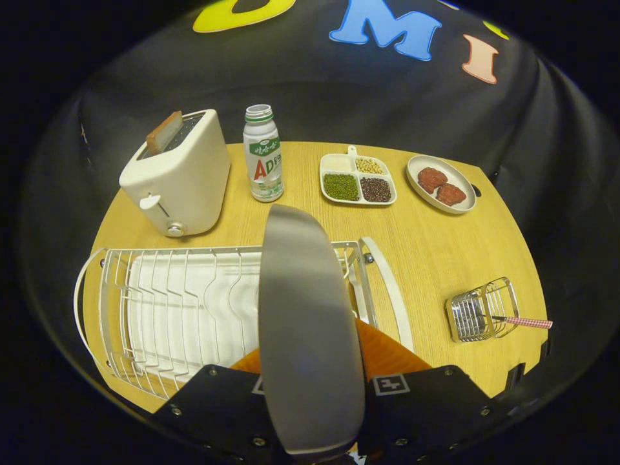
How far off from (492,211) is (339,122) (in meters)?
0.545

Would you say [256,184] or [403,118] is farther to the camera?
[403,118]

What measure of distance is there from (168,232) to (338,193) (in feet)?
1.012

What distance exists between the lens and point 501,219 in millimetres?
407

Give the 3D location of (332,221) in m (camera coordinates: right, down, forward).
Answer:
(0.039, -0.023, 0.368)

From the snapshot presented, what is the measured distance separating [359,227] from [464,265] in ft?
0.749

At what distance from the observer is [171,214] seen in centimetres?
25.8

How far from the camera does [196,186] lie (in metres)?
0.256

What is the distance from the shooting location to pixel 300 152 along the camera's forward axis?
0.482 meters

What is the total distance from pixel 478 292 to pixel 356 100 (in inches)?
24.57

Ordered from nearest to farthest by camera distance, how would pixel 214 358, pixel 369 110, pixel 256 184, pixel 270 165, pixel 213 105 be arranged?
pixel 214 358, pixel 270 165, pixel 256 184, pixel 213 105, pixel 369 110

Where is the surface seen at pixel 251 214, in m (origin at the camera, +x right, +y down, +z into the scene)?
(-0.104, -0.036, 0.364)

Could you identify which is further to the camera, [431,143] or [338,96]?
[431,143]

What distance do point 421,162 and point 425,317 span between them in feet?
1.438

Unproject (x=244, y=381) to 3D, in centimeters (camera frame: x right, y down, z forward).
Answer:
(-2.9, 6.8, 6.2)

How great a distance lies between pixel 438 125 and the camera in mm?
557

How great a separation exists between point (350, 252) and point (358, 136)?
523 mm

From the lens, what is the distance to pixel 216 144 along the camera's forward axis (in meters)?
0.310

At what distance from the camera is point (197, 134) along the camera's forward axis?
0.244 metres

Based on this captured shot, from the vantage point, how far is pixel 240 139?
1.879ft

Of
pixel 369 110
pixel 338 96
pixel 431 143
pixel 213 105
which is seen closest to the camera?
pixel 213 105

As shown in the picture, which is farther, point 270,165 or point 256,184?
point 256,184

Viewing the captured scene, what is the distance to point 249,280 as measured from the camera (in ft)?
0.922
